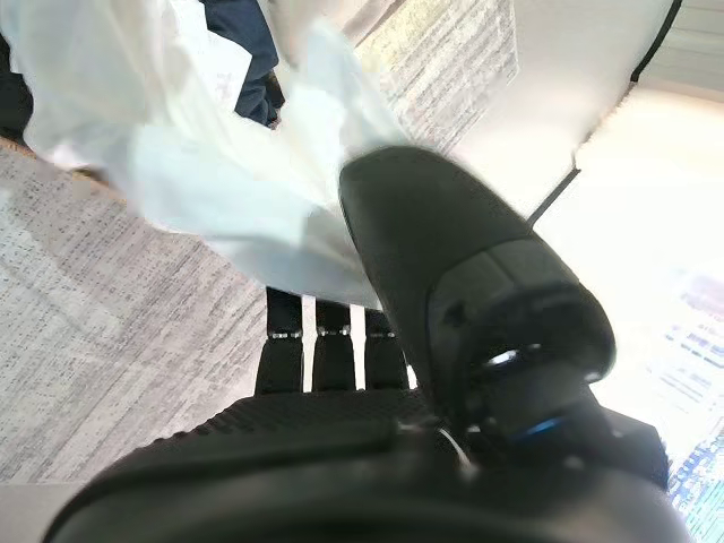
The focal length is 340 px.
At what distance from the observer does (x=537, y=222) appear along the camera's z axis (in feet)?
6.775

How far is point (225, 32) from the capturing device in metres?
0.446

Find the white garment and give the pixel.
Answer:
(191, 148)

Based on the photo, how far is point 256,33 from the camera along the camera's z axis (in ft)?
1.578

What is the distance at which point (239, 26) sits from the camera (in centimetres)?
45.8
